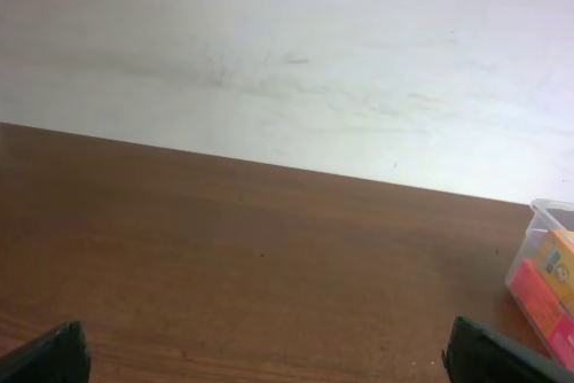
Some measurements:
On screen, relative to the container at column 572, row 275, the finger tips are lower.
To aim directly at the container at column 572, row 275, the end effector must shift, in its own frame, down.
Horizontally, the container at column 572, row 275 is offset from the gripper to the right.
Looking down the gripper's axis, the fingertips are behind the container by 19.5 cm.
